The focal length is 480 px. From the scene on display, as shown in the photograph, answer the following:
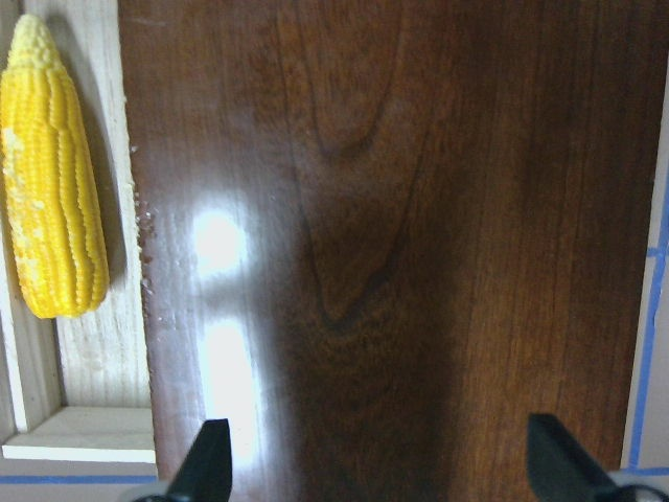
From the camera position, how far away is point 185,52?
0.732ft

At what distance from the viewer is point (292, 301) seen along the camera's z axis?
24.7cm

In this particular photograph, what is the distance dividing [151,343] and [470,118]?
7.68 inches

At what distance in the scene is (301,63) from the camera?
0.223 meters

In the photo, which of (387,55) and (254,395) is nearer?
(387,55)

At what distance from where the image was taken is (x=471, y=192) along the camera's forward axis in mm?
236

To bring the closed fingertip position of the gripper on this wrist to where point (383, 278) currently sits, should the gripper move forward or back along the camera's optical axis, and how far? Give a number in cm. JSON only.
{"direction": "forward", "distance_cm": 8.4}

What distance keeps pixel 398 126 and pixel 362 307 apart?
9.2 centimetres

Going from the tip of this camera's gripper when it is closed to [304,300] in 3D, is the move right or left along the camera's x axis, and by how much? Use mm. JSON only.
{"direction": "left", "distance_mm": 29}

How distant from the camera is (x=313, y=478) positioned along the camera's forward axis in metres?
0.268

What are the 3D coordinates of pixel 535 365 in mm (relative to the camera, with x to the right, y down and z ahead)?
(104, 59, 255)

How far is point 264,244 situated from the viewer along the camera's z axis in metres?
0.241

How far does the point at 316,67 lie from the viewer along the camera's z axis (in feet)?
0.734

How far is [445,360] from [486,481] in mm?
77

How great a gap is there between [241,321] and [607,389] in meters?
0.197

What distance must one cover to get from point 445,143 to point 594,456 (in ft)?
0.624

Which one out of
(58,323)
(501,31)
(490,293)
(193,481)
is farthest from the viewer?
(58,323)

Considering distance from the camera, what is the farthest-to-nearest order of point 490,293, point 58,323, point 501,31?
point 58,323 > point 490,293 > point 501,31

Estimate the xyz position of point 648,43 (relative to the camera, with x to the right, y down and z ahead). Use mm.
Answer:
(144, -97, 222)

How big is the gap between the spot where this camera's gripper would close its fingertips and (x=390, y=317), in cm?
9.3

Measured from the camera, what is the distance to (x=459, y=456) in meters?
0.265

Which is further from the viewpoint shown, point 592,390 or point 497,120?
point 592,390

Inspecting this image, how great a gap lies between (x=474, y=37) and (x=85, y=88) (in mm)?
338

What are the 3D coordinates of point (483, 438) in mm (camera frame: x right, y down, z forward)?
(79, 101, 263)

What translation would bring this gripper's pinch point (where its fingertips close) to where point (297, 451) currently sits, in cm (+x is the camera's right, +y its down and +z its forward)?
(-3.4, 5.1, 10.4)

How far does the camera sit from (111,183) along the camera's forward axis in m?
0.424

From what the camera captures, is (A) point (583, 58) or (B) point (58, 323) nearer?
(A) point (583, 58)
